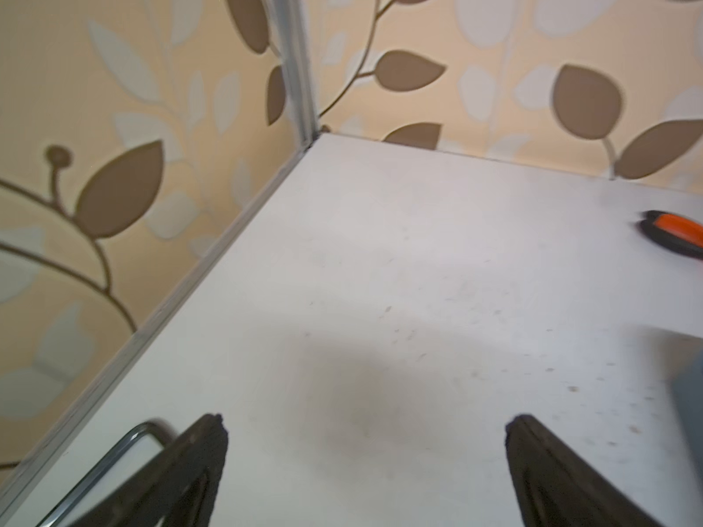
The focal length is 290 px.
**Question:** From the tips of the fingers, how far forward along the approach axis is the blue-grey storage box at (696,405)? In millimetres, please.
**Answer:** 89 mm.

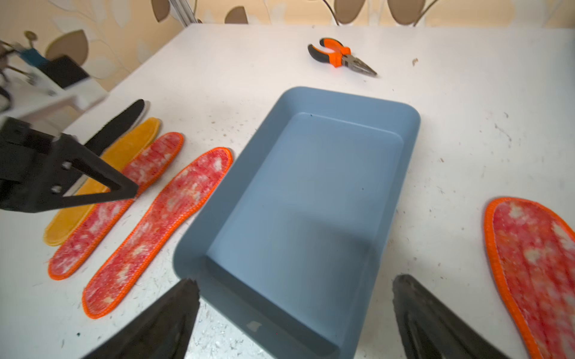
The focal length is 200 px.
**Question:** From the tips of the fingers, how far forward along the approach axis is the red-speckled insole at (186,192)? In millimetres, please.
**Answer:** 183 mm.

